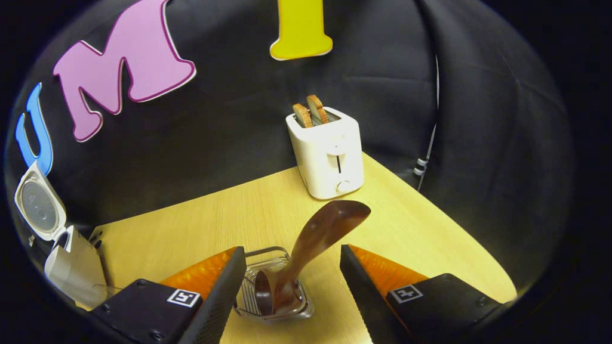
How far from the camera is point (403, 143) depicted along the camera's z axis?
559 mm

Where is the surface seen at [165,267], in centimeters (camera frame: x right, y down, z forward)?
(-29.8, 24.5, 28.1)

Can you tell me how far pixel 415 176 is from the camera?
2.045 ft

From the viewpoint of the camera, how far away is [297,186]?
1.591ft

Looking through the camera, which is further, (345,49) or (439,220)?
(345,49)

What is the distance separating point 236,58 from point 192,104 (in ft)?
0.50

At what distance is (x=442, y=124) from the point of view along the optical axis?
0.43m

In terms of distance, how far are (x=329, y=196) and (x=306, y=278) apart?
0.21 metres

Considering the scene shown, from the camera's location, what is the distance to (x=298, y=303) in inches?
6.03

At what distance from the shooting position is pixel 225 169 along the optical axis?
0.49 m

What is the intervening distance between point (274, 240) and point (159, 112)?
401 millimetres

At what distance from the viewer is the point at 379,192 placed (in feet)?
1.32

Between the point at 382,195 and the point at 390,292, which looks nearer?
the point at 390,292

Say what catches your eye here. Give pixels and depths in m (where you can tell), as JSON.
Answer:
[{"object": "wooden table", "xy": [188, 223], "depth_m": 0.410}, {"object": "white toaster", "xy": [329, 151], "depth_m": 0.354}, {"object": "wooden spoon", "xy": [314, 241]}, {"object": "wire chopstick holder", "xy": [249, 296]}]

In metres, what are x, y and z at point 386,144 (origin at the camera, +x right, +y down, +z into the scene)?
(0.259, -0.097, 0.567)

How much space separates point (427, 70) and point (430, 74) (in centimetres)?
1.6

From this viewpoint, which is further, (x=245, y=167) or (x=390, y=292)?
(x=245, y=167)

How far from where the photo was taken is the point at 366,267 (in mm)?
107
